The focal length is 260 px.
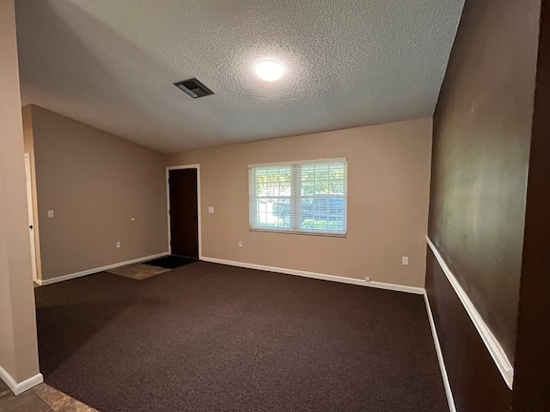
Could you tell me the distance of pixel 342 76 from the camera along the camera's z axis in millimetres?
2493

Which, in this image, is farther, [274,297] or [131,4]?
[274,297]

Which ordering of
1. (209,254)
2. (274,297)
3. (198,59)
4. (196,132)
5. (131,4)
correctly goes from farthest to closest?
(209,254), (196,132), (274,297), (198,59), (131,4)

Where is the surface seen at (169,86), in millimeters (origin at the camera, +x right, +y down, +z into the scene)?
(-1162, -1316, 2839)

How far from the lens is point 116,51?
7.65ft

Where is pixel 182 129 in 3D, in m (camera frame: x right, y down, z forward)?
(-1.52, -1.24, 4.20)

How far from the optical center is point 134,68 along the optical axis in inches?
101

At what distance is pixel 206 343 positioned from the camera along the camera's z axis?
90.1 inches

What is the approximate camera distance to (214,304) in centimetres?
313

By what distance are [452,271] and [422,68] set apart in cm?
174

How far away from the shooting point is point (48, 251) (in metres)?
3.85

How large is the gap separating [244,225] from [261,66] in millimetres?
3015

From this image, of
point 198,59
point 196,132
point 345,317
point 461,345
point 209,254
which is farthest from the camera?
point 209,254

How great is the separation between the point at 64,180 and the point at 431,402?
5.29 meters

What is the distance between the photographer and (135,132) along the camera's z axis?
454 centimetres

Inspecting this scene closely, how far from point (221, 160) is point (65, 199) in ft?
8.72

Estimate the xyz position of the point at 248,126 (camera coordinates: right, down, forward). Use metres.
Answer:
(-0.40, -1.20, 3.90)

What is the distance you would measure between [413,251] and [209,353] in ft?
9.44

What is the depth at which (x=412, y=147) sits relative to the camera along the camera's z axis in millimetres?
3496

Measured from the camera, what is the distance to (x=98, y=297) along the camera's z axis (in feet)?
11.0

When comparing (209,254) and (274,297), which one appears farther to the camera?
(209,254)

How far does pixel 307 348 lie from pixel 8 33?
3116 mm

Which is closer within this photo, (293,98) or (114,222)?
(293,98)
